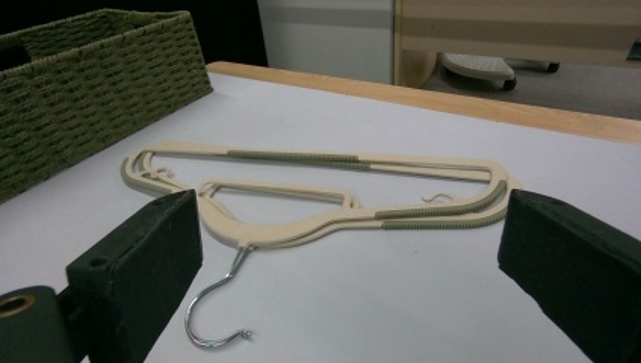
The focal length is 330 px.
The surface at (599, 133) farther than the surface at (265, 342) by?

roughly 15.7 cm

Depth estimate for the surface at (531, 74), please.

roughly 180.2 cm

What is the direct line distance between the surface at (265, 342) and the surface at (599, 133)?

roughly 41.2 cm

Can you tell how far the surface at (286, 289) is from the camera?

roughly 23.7 cm

Can you tell me whether the surface at (268, 138) or the surface at (455, 248) is closer to the camera?

the surface at (455, 248)

